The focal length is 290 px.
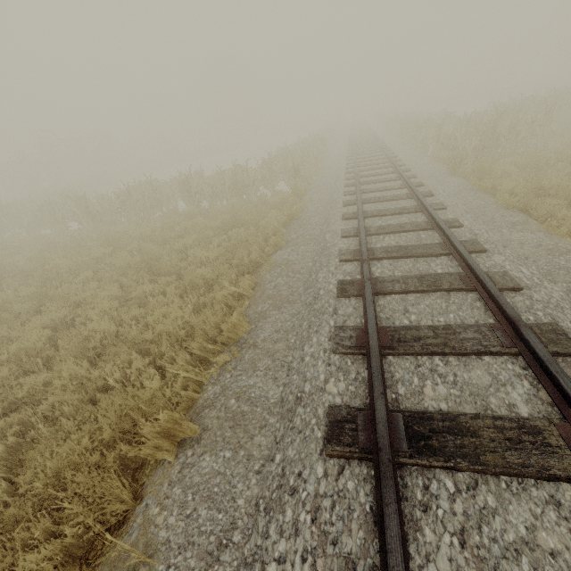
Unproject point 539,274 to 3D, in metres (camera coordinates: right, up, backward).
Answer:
(3.85, 0.17, -4.33)

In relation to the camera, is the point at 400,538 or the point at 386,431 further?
the point at 386,431

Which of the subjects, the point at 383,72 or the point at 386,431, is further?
the point at 383,72

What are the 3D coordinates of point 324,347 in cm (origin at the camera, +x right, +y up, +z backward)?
(49, -79, -362)

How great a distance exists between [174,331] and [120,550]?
2.77 meters

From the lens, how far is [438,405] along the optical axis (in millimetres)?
2689

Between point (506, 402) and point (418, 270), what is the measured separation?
100 inches

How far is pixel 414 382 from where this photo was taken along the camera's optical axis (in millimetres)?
2945

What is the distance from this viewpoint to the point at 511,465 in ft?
6.98

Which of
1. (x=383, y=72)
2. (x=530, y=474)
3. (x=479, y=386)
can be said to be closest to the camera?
(x=530, y=474)

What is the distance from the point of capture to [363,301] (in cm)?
418

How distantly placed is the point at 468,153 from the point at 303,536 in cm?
1501

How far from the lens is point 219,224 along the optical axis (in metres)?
10.1

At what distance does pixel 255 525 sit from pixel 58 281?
8.49m

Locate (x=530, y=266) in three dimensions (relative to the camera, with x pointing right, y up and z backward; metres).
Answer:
(3.90, 0.31, -4.54)

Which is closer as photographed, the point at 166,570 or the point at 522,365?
the point at 166,570

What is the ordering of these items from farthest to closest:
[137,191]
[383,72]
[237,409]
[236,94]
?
1. [383,72]
2. [236,94]
3. [137,191]
4. [237,409]

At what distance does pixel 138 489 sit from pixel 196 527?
120 cm

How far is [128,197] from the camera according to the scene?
13.7 m

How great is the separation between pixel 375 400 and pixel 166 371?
3.13 meters

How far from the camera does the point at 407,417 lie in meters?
2.58
